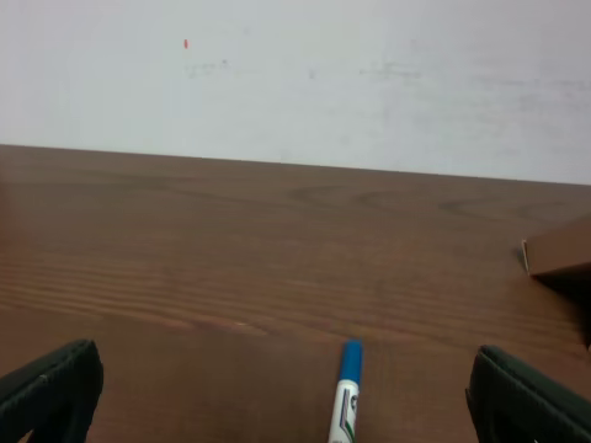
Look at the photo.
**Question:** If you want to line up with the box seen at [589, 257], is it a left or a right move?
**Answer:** right

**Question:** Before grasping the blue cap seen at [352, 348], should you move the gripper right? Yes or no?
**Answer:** Yes

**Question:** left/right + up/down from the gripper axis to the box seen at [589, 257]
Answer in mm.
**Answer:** It's 247 mm to the right and 94 mm down in the gripper's frame.

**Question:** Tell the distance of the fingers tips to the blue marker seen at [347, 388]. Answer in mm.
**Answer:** I'd put it at 195 mm.

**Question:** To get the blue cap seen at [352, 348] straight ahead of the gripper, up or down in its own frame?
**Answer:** It's down.

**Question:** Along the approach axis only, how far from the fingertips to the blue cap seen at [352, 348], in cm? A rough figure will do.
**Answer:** Roughly 16 cm ahead of the tips.

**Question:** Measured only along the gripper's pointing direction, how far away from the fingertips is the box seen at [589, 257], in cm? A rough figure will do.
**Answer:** 20 cm or so.

